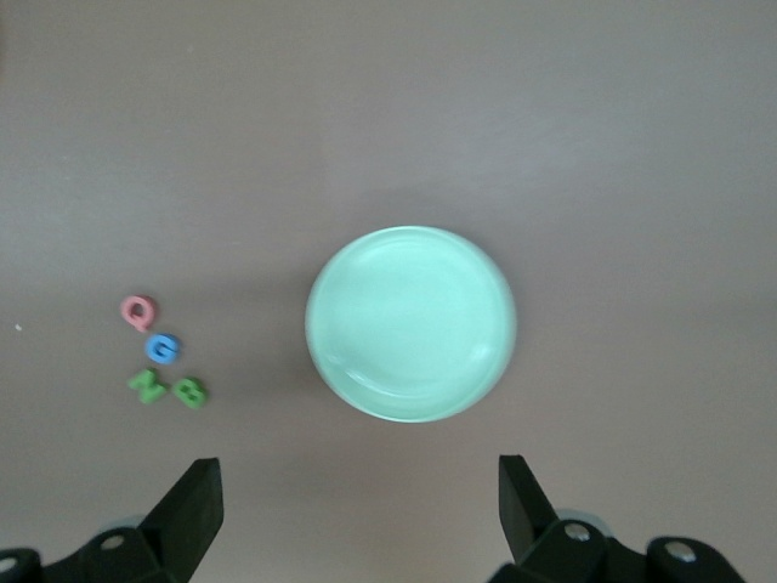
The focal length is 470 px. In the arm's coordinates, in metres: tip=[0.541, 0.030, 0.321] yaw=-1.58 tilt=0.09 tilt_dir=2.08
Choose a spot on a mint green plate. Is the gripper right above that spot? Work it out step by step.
Mint green plate: at (410, 315)
Where the gripper would land: (401, 302)
Gap right in the image ≈ 0.010 m
Gap up in the image ≈ -0.014 m
Image right, in the arm's axes = (cos(yaw), sin(yaw)) = (cos(-1.58), sin(-1.58)) = (-0.009, -1.000)
Image up, in the arm's axes = (-sin(yaw), cos(yaw)) = (1.000, -0.009)
Move = gap right × image right + gap up × image up = 0.010 × (-0.009, -1.000) + (-0.014) × (1.000, -0.009) = (-0.014, -0.010) m
Target = tip + move = (0.541, 0.030) + (-0.014, -0.010) = (0.527, 0.020) m
Distance to move = √((-0.014)² + (-0.010)²) = 0.017 m
Lined up (within 0.02 m)? 0.017 < 0.02, so yes
